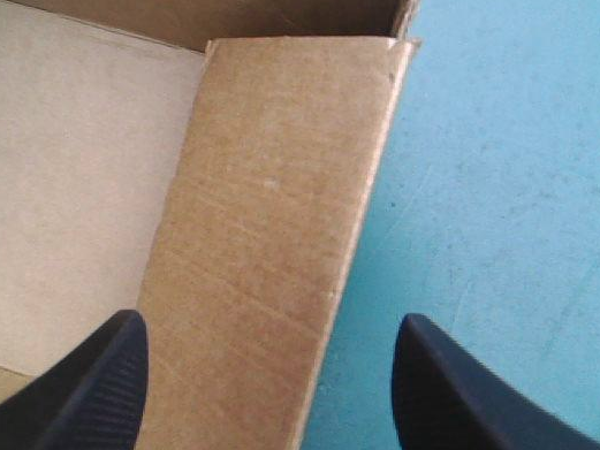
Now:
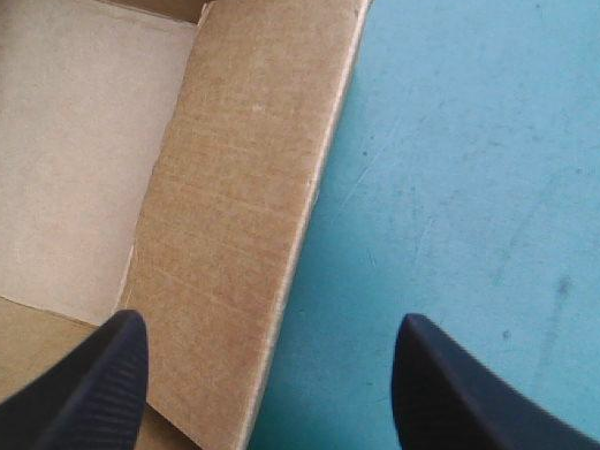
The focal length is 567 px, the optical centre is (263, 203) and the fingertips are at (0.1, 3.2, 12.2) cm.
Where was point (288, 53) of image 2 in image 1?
[306, 119]
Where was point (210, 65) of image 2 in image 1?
[215, 119]
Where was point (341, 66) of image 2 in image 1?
[372, 145]
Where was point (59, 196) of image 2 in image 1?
[46, 250]
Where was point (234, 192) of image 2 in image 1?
[243, 285]
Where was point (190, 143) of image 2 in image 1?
[194, 212]
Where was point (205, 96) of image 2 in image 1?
[210, 157]
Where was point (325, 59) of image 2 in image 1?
[352, 134]
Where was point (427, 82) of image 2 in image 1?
[467, 121]
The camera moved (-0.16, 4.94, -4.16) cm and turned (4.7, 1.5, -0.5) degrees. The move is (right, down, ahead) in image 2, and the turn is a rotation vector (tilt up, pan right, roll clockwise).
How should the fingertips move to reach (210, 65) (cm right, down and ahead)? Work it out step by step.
Same point in image 1: (215, 119)
Lens distortion: small
With the camera's turn undone = (215, 119) rotated by (-4.7, -1.5, 0.5) degrees = (201, 165)
Disparity in y = 165 - 65 = 100 px
Pixels from centre = 165 - 203 = -38 px
Depth = (focal length * move down - pixels from centre * move ahead) / disparity = (567 * 4.94 - (-38) * (-4.16)) / 100 = (2800.98 - 158.08) / 100 = 2642.9 / 100 = 26.4 cm
Right of the camera = (x - centre x) * depth / focal length = (210 - 263) * 26.4 / 567 = -2.5 cm
Down from the camera = (y - centre y) * depth / focal length = (65 - 203) * 26.4 / 567 = -6.4 cm
Offset = (right, down, depth) - fingertips = (-2.5, -6.4, 26.4) - (0.1, 3.2, 12.2) = (-2.6, -9.6, 14.2) cm
Between the fingers? no
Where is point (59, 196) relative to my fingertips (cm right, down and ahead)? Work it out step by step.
Same point in image 1: (46, 250)
Lens distortion: small
With the camera's turn undone = (46, 250) rotated by (-4.7, -1.5, 0.5) degrees = (26, 296)
Disparity in y = 296 - 196 = 100 px
Pixels from centre = 296 - 203 = 93 px
Depth = (focal length * move down - pixels from centre * move ahead) / disparity = (567 * 4.94 - 93 * (-4.16)) / 100 = (2800.98 - (-386.88)) / 100 = 3187.86 / 100 = 31.9 cm
Right of the camera = (x - centre x) * depth / focal length = (59 - 263) * 31.9 / 567 = -11.5 cm
Down from the camera = (y - centre y) * depth / focal length = (196 - 203) * 31.9 / 567 = -0.4 cm
Offset = (right, down, depth) - fingertips = (-11.5, -0.4, 31.9) - (0.1, 3.2, 12.2) = (-11.6, -3.6, 19.7) cm
Between the fingers? no
